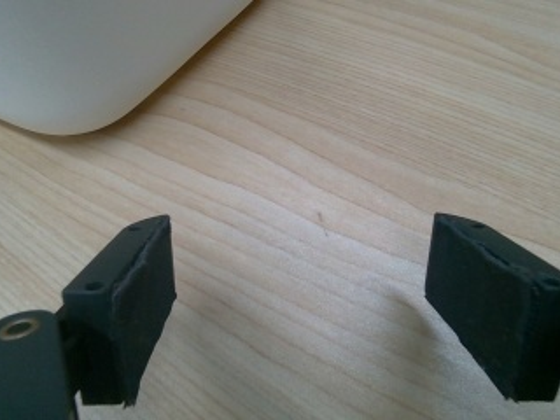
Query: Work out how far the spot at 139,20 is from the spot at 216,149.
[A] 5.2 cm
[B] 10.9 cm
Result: A
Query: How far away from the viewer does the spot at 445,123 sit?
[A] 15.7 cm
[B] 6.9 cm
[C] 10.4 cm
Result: A
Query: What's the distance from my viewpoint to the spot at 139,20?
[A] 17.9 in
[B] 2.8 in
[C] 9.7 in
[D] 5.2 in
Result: D
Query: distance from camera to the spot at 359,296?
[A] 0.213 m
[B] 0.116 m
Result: B
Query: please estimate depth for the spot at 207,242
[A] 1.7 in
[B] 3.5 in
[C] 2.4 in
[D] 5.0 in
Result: D
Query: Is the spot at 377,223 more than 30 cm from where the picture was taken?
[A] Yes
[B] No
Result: B
